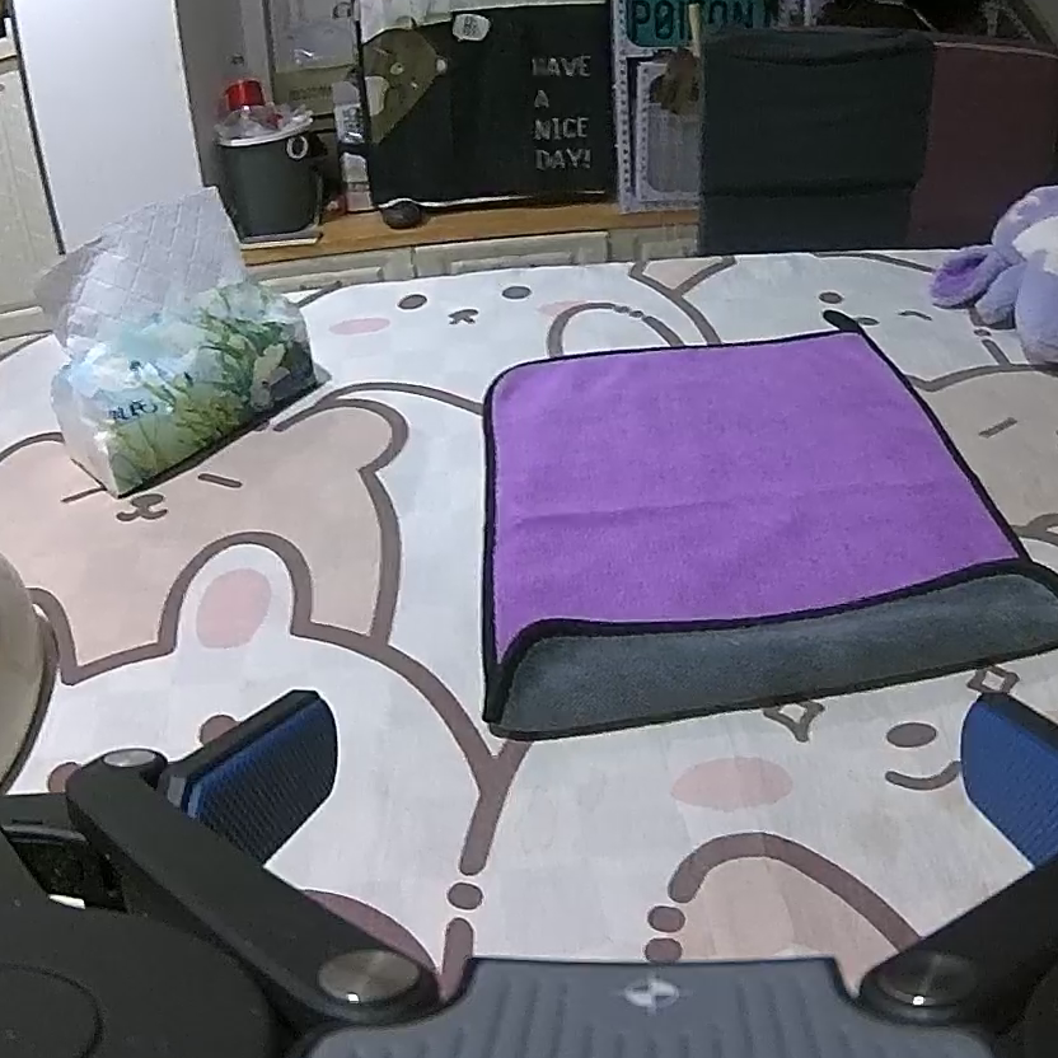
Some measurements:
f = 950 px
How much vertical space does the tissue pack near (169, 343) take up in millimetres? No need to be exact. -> approx. 143 mm
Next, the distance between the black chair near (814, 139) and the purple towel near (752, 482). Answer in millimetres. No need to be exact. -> approx. 1010 mm
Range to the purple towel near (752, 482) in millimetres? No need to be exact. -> approx. 566 mm
